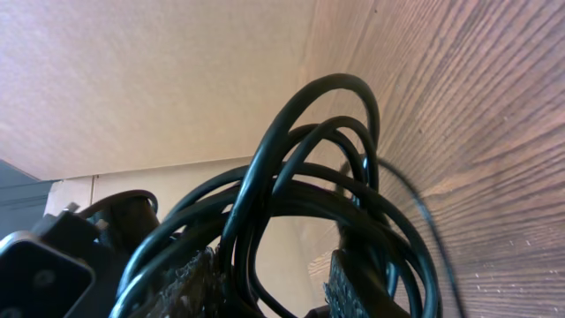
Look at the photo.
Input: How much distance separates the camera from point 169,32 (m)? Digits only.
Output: 0.489
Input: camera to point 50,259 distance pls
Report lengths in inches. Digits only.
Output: 5.4
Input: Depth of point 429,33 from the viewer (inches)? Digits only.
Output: 10.0
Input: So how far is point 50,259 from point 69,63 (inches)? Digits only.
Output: 19.4
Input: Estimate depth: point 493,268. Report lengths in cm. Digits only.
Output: 23.0
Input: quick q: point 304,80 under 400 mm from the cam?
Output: No
